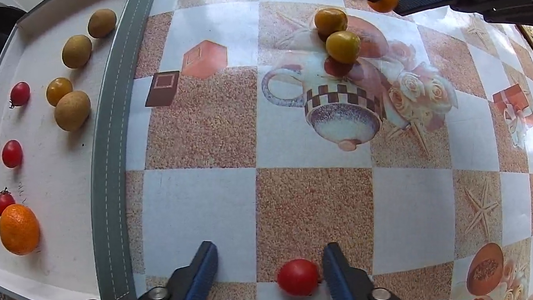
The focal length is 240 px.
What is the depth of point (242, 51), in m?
0.137
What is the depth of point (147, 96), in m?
0.134
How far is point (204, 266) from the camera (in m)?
0.099
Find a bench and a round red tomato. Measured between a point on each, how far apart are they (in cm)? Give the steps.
Bench: at (306, 199), depth ≈ 12.8 cm
Round red tomato: at (298, 276), depth ≈ 11.0 cm
Gap in the image plane ≈ 3.6 cm
Depth gap = 12.8 - 11.0 = 1.8 cm
Total distance = sqrt(gap in the image plane^2 + depth gap^2) = sqrt(3.6^2 + 1.8^2) = 4.0 cm
